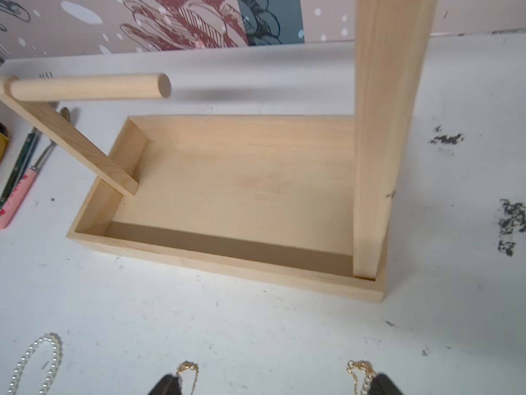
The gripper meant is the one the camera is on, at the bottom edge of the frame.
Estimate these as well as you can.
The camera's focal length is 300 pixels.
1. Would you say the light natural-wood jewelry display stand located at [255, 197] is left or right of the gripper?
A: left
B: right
A
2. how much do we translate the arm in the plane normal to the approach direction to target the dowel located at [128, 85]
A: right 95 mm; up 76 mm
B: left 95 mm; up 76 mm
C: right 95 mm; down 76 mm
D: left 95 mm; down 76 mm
B
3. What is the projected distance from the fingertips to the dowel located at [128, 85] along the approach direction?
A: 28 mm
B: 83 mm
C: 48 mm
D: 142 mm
D
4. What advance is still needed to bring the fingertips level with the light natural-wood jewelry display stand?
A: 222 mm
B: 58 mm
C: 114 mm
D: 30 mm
A
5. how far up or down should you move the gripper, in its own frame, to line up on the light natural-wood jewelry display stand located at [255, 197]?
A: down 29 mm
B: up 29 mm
A
